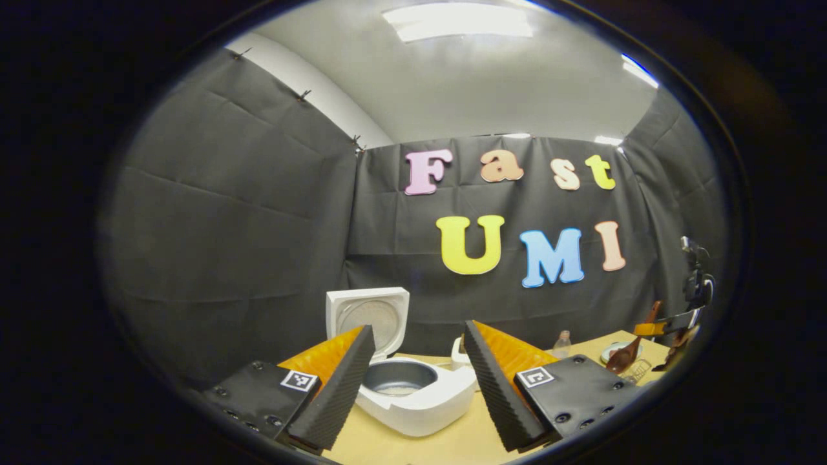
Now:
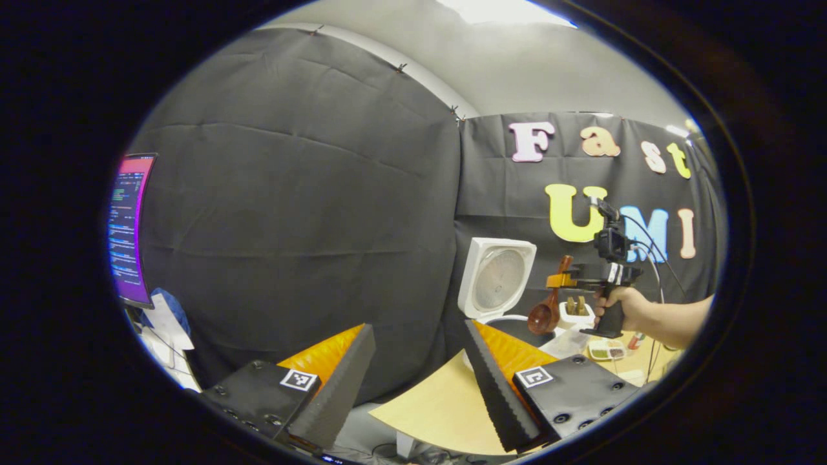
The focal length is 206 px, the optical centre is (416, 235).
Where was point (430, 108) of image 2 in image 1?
[326, 141]
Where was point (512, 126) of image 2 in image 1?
[408, 157]
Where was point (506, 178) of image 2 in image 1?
[397, 213]
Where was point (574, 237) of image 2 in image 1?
[468, 269]
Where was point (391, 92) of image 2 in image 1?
[284, 125]
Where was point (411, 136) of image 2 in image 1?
[298, 174]
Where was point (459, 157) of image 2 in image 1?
[352, 192]
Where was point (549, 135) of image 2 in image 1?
[446, 164]
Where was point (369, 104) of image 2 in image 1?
[256, 142]
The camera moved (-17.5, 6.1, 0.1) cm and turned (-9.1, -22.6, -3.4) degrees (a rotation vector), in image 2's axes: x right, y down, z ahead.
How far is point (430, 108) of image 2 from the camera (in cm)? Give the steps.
Match in image 1: (326, 141)
Lens distortion: too large to triangulate
Depth by eye ≈ 108.6 cm
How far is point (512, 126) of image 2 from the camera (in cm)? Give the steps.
Match in image 1: (408, 157)
Lens distortion: too large to triangulate
Depth by eye ≈ 111.3 cm
